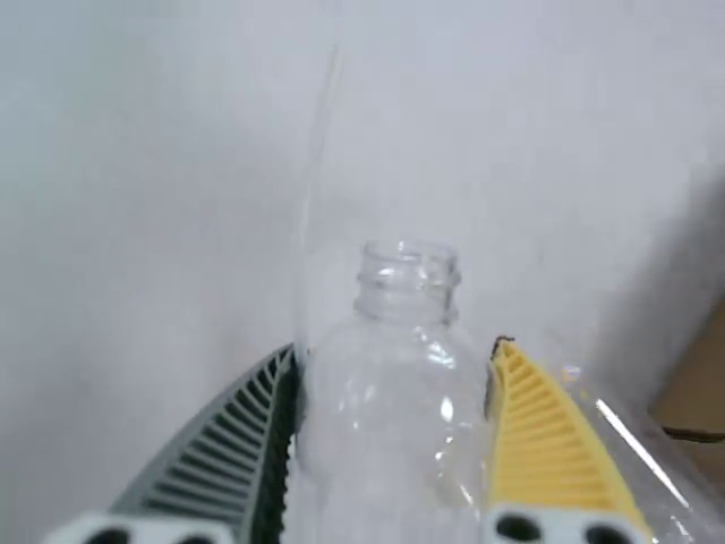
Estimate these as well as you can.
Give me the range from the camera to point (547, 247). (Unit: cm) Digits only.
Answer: 23.9
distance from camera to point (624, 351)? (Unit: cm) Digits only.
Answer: 23.0
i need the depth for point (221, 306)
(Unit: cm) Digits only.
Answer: 22.4
